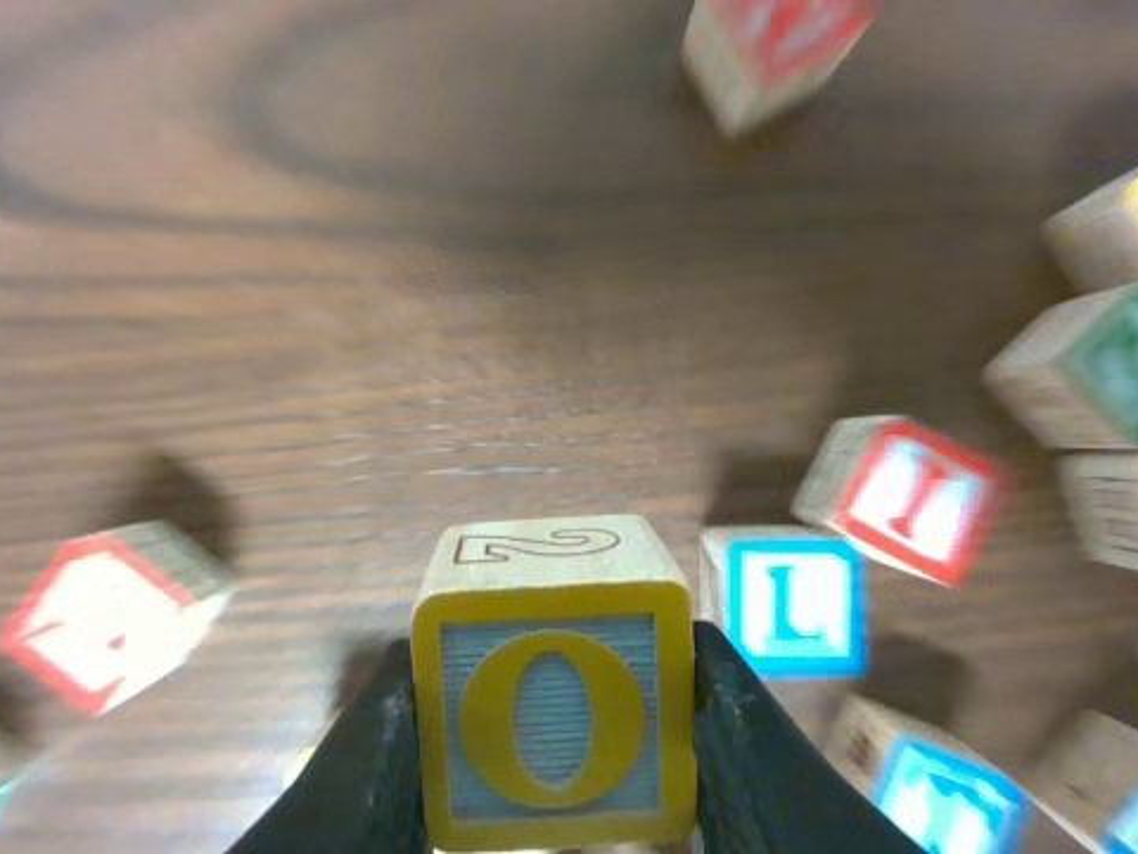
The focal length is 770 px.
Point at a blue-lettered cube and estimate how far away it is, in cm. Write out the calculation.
Location: (783, 572)
Edge pixels: (781, 527), (781, 677)
Size in pixels = 677 - 527 = 150 px
True size ≈ 3.4 cm
Depth = focal length * true size / size in pixels = 770 * 3.4 / 150 = 17.5 cm
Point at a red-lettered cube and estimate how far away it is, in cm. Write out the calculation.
Location: (899, 487)
Edge pixels: (869, 556), (931, 433)
Size in pixels = sqrt((931 - 869)^2 + (556 - 433)^2) = 138 px
True size ≈ 3.2 cm
Depth = focal length * true size / size in pixels = 770 * 3.2 / 138 = 17.9 cm
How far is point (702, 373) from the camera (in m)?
0.211
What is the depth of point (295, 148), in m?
0.213
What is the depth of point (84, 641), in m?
0.178
